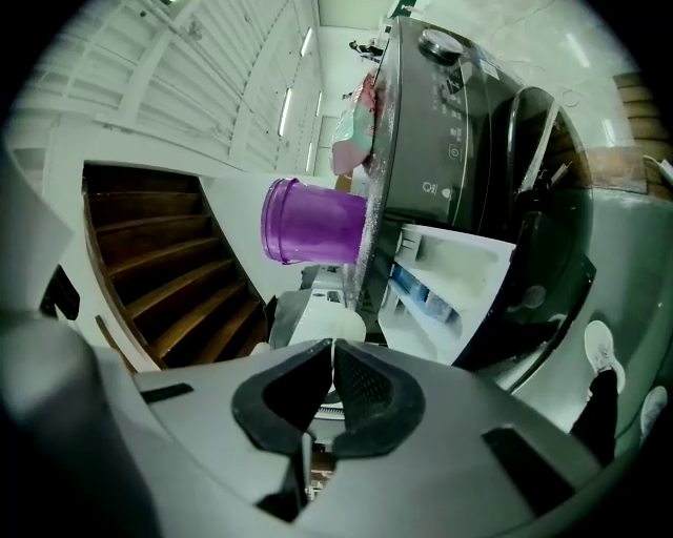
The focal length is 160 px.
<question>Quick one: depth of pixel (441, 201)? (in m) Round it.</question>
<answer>Roughly 0.16 m.</answer>
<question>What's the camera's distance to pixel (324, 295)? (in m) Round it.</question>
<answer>Roughly 0.68 m.</answer>
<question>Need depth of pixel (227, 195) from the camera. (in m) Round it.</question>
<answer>Roughly 1.49 m.</answer>
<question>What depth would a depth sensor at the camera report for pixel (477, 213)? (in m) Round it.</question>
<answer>Roughly 0.16 m.</answer>
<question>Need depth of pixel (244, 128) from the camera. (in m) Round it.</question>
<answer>Roughly 1.82 m.</answer>
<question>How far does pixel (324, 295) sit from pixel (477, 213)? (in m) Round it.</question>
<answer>Roughly 0.60 m.</answer>
